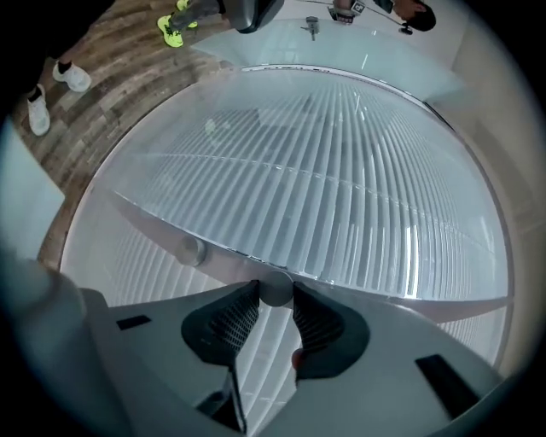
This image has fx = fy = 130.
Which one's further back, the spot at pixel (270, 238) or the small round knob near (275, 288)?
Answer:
spot at pixel (270, 238)
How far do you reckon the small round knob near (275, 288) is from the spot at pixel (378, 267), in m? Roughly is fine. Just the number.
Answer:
0.13
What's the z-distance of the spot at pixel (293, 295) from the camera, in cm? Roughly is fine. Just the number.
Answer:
10
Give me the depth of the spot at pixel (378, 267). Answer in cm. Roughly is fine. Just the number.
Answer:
13
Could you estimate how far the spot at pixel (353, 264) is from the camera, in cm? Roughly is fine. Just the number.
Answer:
13
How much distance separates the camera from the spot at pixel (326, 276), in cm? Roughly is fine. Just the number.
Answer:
13
